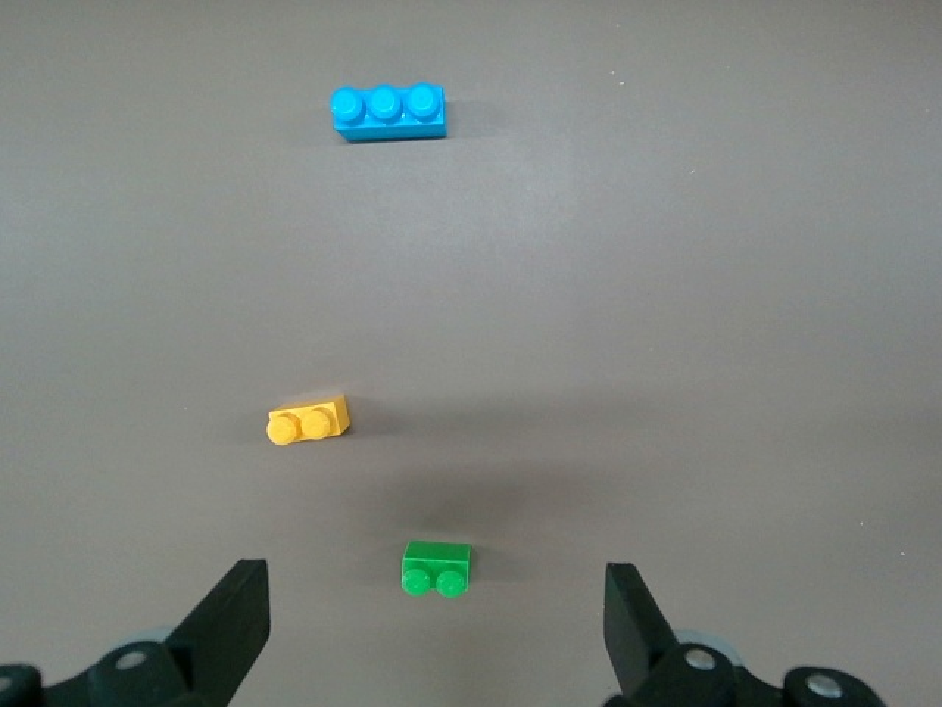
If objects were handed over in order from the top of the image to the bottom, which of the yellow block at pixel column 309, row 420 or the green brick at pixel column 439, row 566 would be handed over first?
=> the yellow block
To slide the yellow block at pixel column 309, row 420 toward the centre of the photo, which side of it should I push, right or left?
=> left
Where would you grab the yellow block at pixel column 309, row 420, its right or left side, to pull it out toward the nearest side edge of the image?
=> left
